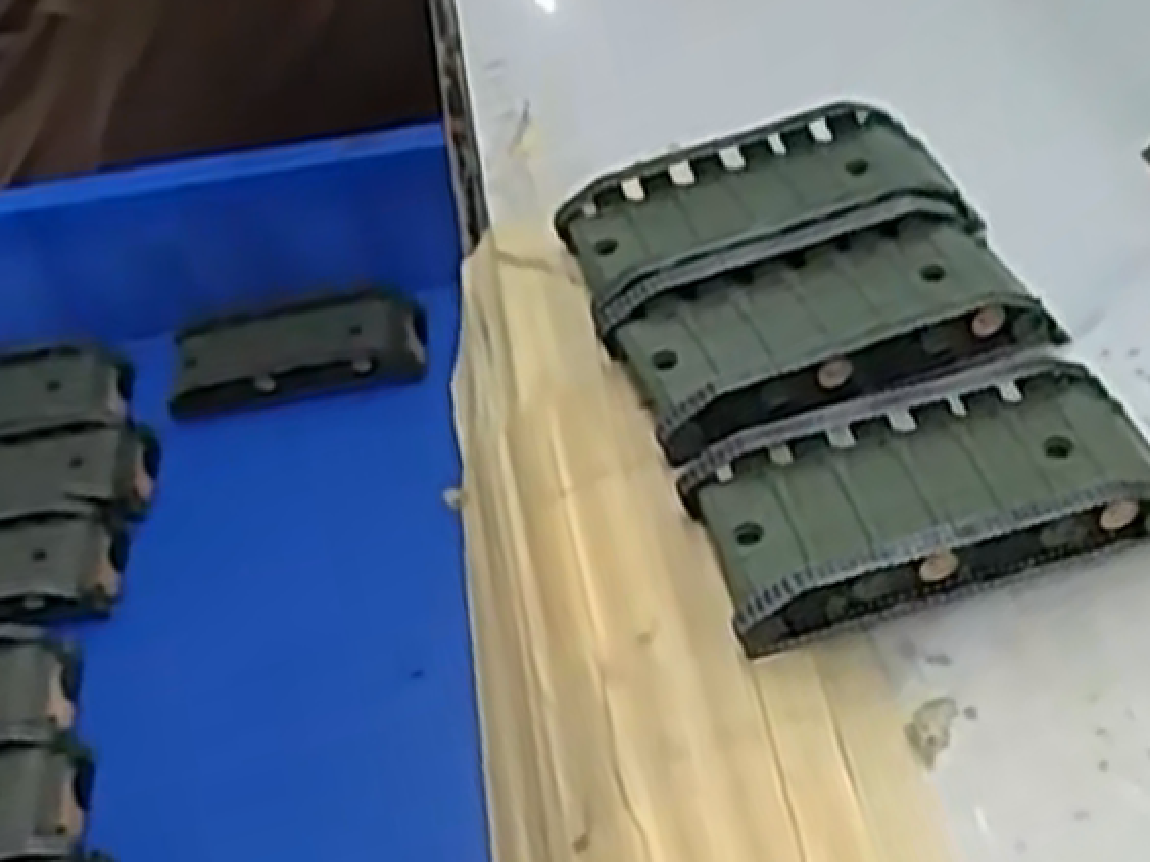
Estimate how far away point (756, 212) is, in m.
0.38
